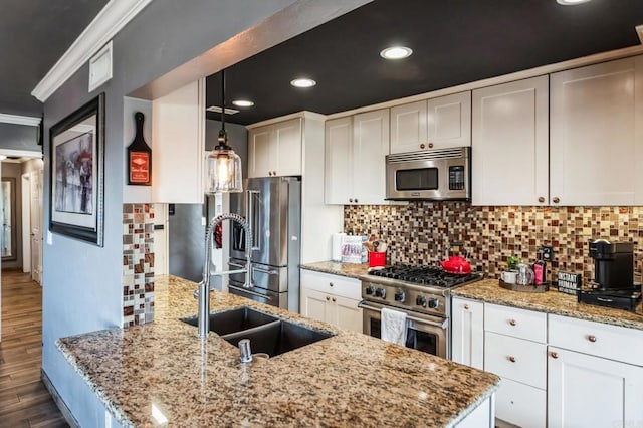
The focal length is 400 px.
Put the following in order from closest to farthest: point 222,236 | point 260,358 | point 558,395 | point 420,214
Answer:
point 260,358
point 558,395
point 420,214
point 222,236

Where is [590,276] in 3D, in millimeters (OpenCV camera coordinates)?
(1786, 417, 2646)

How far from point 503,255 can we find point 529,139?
91 cm

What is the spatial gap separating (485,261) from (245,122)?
2714mm

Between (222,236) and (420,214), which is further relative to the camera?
(222,236)

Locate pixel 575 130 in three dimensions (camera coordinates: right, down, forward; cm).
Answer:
(157, -52, 246)

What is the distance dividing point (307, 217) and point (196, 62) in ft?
8.18

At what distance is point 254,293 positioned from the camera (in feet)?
12.9

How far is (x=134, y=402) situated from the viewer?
3.78 feet

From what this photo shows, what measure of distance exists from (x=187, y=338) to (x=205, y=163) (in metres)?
0.89

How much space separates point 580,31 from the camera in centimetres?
201

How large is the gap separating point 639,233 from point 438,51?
5.45 feet

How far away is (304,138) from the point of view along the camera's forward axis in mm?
3791

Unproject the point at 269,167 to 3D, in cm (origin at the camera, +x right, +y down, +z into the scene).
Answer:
(-54, -49, 415)

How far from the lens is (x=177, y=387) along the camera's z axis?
48.9 inches

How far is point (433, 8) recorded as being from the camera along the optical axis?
1754 mm

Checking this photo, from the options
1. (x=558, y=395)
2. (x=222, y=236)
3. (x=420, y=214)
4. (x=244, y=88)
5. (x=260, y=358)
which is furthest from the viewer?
(x=222, y=236)

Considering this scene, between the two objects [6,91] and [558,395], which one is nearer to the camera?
[558,395]

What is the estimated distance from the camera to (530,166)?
265 cm

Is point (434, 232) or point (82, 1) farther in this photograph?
point (434, 232)

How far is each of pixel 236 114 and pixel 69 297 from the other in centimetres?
212

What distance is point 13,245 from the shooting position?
8.80 m

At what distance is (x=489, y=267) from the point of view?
10.3ft
